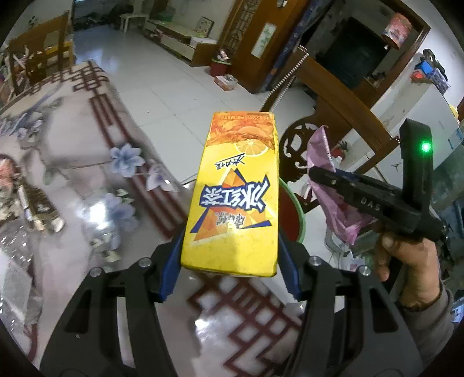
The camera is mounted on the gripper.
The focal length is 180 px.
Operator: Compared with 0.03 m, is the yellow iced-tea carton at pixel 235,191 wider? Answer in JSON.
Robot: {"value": true}
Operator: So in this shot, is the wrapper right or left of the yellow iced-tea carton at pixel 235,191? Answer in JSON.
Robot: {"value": "right"}
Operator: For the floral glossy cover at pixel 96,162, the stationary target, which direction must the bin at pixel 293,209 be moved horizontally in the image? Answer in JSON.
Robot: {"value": "left"}
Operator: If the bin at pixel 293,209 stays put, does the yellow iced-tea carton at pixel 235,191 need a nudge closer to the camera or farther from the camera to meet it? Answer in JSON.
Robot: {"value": "farther"}
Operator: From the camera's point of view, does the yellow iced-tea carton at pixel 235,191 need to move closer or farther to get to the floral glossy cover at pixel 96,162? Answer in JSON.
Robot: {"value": "farther"}
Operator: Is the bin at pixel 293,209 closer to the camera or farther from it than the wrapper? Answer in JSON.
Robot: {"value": "farther"}
